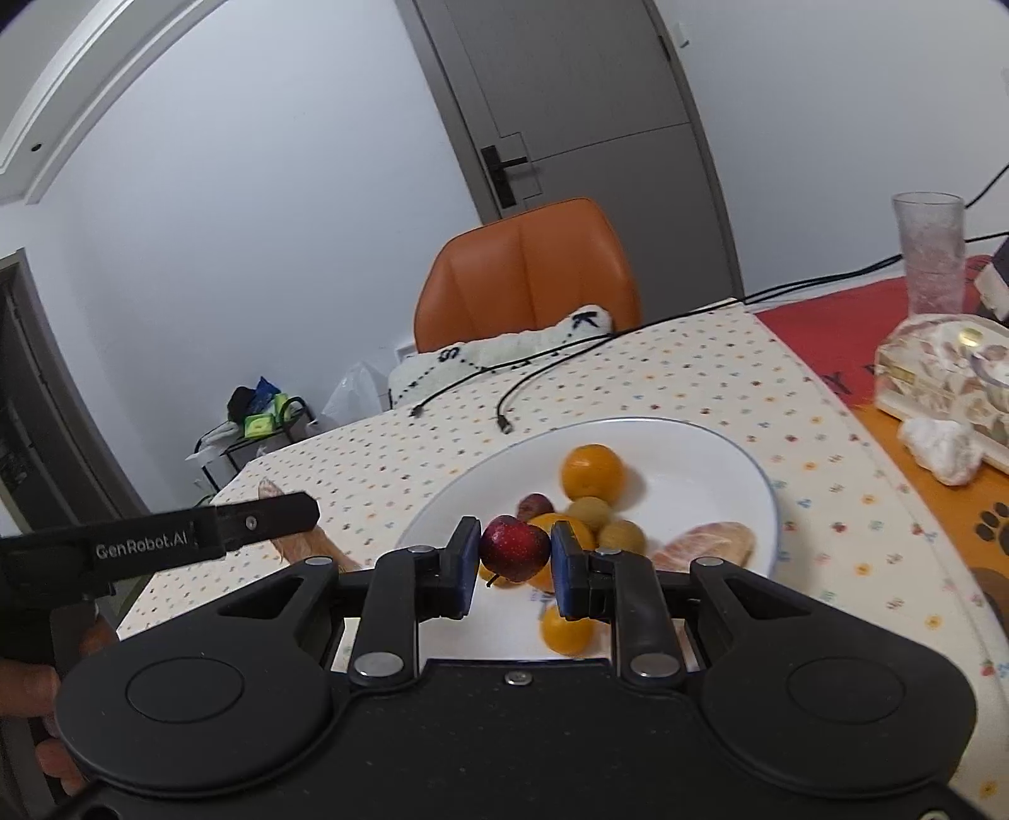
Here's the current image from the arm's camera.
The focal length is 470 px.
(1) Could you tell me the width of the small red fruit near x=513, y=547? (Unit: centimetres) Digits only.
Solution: 1.9
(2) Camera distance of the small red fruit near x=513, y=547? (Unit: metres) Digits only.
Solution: 0.125
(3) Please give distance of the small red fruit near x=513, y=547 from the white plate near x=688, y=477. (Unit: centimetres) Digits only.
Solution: 16.8
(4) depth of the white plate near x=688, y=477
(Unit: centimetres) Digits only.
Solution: 26.0
